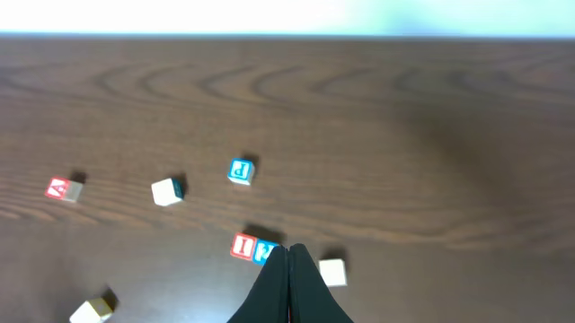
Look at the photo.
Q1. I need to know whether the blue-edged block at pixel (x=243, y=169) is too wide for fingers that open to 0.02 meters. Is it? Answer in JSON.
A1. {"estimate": true}

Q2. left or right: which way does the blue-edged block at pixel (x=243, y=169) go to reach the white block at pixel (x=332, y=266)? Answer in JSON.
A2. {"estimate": "right"}

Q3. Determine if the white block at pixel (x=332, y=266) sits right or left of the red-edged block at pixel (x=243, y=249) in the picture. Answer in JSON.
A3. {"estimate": "right"}

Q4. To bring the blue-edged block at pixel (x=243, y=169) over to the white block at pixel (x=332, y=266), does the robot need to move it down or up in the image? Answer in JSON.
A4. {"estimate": "down"}

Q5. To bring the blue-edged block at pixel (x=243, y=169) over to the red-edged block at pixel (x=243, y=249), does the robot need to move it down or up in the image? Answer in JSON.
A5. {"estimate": "down"}

